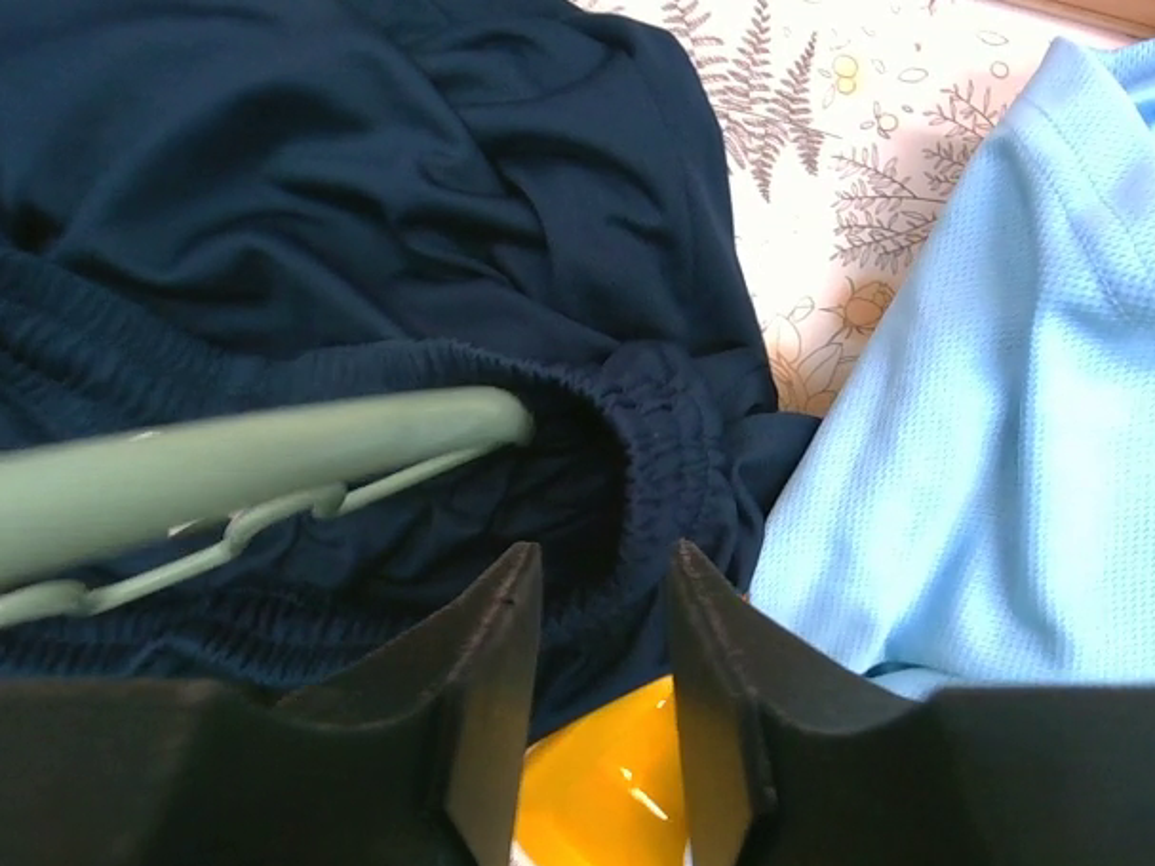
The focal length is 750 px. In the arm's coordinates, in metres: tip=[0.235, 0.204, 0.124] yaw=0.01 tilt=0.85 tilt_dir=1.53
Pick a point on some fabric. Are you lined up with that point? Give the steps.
Fabric: at (996, 509)
Spot straight below the gripper: (593, 524)
Offset right in the picture ≈ 0.102 m
Offset up in the picture ≈ 0.007 m
Picture right, in the arm's axes = (cos(yaw), sin(yaw)) = (cos(0.01), sin(0.01)) = (1.000, 0.010)
Picture up, in the arm's axes = (-sin(yaw), cos(yaw)) = (-0.010, 1.000)
Move = offset right × picture right + offset up × picture up = 0.102 × (1.000, 0.010) + 0.007 × (-0.010, 1.000) = (0.102, 0.008) m
New position = tip + move = (0.235, 0.204) + (0.102, 0.008) = (0.337, 0.212) m
Distance to move = √(0.102² + 0.008²) = 0.102 m
Lined up (within 0.02 m)? 0.102 ≥ 0.02, so no
